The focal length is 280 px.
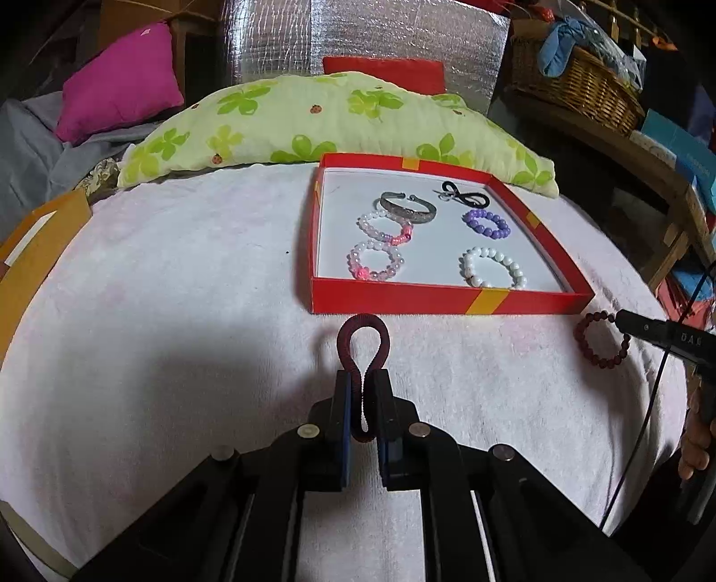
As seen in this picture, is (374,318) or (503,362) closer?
(374,318)

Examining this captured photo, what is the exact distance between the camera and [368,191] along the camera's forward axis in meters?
0.309

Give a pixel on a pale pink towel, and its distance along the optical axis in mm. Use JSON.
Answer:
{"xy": [178, 313], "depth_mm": 172}

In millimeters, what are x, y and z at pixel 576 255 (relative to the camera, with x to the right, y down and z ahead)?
(328, -78, 311)

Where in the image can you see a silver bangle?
[408,206]

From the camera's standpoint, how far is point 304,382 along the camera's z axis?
0.503ft

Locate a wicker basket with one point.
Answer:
[577,85]

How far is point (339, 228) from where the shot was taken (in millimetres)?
250

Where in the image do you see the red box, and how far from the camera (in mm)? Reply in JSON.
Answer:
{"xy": [394, 302], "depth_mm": 182}

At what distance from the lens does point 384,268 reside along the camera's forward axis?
8.53 inches

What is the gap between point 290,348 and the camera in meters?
0.167

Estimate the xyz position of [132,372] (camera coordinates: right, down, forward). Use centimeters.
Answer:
(-15.2, 4.4, 13.5)

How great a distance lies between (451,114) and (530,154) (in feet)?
0.664

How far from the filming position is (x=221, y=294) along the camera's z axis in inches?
7.43

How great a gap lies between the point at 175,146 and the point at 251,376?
1.414 feet

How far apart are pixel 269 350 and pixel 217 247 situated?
0.124m

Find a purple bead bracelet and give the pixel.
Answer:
(487, 223)

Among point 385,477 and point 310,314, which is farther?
point 310,314

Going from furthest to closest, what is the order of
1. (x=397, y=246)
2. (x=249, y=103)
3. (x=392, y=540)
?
(x=249, y=103) → (x=397, y=246) → (x=392, y=540)

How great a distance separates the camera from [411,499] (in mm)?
116

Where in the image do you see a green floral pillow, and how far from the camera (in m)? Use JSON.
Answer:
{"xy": [331, 125], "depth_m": 0.357}

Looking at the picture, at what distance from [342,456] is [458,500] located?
0.119 feet

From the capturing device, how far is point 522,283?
22.3 cm
